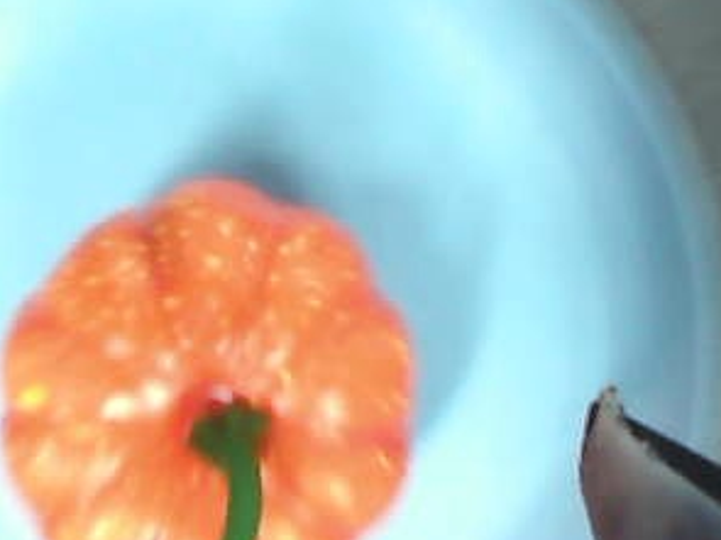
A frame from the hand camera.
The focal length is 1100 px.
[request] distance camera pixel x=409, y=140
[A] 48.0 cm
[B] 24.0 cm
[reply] B
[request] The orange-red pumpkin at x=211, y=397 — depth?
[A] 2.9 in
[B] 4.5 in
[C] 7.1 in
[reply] C
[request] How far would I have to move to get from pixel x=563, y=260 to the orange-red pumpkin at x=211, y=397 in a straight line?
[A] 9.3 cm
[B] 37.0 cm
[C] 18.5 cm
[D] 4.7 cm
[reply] A
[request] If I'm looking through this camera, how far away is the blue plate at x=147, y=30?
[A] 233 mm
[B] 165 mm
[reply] A
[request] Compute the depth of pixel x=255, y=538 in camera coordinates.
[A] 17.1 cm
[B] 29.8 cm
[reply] A
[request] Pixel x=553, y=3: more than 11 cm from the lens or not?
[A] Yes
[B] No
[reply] A
